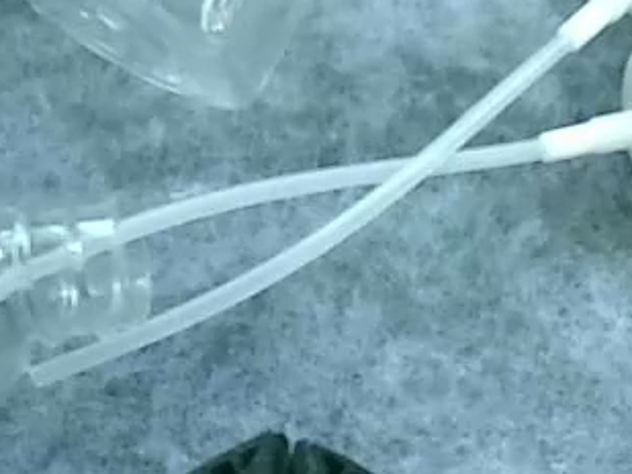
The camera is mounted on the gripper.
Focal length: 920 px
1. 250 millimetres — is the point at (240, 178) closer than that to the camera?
yes
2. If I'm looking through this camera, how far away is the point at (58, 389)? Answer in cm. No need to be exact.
It's 14 centimetres away.
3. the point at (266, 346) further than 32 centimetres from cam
no
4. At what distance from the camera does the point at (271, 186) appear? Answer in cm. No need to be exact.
About 14 centimetres from the camera.
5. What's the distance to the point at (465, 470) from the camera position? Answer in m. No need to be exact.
Close to 0.13 metres.
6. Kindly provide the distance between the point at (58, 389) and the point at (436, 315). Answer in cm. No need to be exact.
Close to 6 centimetres.
